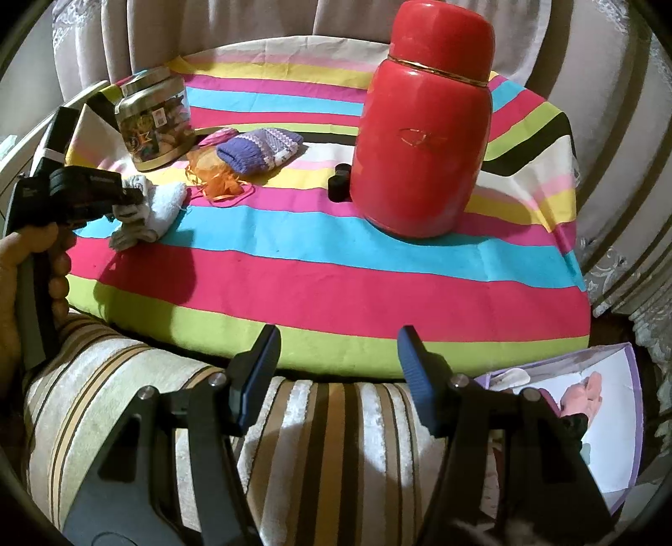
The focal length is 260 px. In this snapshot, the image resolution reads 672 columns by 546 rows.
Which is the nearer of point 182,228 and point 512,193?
point 182,228

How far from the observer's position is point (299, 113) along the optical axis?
470 mm

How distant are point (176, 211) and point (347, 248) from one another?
210 millimetres

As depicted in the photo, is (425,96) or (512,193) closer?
(425,96)

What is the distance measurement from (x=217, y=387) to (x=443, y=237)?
0.257 m

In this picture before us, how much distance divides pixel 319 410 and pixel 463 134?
0.715 ft

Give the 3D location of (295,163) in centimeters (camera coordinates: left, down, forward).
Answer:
(6.0, -13.7, 33.9)

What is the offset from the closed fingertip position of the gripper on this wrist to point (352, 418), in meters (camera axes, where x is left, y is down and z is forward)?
(-0.007, 0.052, -0.003)

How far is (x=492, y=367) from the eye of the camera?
7.13 inches

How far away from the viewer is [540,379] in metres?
0.168

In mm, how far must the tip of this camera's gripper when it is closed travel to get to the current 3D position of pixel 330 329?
73

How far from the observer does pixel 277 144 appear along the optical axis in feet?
1.091

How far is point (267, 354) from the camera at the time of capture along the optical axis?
0.316 feet

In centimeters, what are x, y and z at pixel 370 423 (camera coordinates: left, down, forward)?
(-1.8, 9.1, 12.4)

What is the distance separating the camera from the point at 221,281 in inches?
8.65

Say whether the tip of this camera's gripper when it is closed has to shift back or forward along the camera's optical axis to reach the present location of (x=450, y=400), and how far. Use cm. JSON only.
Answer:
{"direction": "back", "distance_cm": 6.0}

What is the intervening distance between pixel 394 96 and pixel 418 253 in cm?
15.0

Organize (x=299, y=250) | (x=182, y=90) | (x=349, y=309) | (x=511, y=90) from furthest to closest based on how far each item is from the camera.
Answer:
(x=511, y=90) → (x=182, y=90) → (x=299, y=250) → (x=349, y=309)

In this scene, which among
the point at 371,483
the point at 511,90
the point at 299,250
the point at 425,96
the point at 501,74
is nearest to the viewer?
the point at 371,483

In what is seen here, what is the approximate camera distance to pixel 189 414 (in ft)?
0.185

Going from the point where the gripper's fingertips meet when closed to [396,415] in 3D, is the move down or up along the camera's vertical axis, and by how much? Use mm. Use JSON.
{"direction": "down", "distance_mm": 54}

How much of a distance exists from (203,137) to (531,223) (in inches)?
22.65

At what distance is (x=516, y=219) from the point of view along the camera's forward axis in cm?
29.8

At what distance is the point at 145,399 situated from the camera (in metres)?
0.058

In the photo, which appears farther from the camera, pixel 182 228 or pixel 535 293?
pixel 182 228

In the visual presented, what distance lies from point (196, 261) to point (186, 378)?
132 mm

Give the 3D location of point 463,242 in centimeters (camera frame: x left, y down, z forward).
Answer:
(-13.7, -2.2, 26.3)
